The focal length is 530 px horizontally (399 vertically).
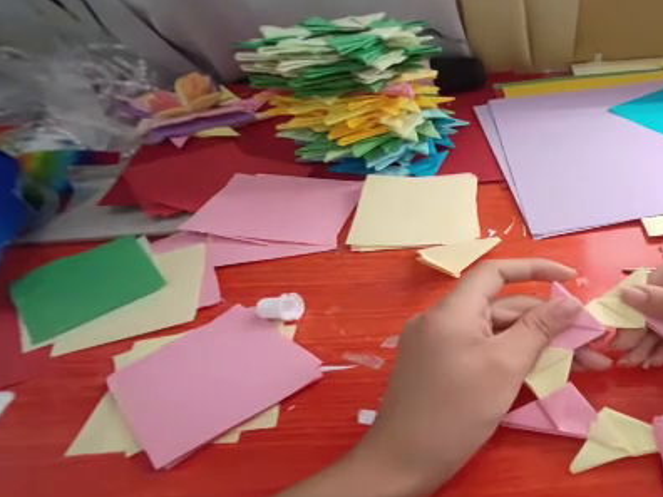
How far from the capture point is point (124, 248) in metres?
0.412

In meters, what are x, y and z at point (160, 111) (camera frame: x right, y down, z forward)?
(-0.118, -0.140, 0.501)

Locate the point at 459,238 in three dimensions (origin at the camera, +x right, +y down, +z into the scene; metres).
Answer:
(0.075, -0.009, 0.324)

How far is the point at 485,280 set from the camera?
0.211 metres

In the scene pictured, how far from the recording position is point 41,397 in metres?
0.340

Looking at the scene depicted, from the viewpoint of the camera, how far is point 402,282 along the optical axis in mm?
322

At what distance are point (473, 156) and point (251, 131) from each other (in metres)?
0.182

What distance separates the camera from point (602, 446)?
0.189 m

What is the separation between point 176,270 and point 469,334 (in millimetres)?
227

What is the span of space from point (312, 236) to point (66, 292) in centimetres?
14.4

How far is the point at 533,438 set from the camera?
0.210 meters

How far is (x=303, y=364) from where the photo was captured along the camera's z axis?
28.8 centimetres

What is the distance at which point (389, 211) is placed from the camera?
0.361m

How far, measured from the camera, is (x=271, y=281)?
349 mm

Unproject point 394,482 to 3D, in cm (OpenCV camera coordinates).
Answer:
(2.0, 10.6, 18.4)

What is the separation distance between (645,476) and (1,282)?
15.83 inches
